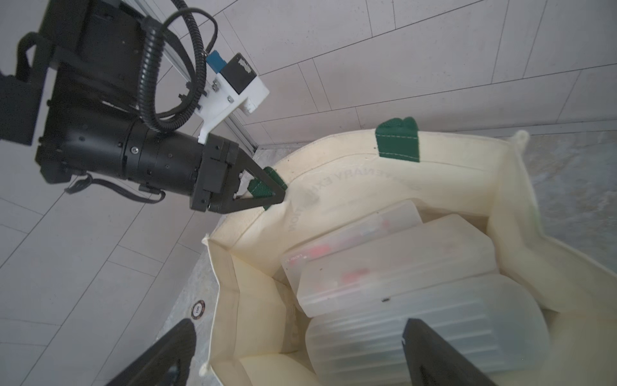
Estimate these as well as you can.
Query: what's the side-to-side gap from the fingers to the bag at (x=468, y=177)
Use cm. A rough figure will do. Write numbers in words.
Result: Right fourteen centimetres
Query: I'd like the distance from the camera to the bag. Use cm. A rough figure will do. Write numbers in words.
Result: Nineteen centimetres
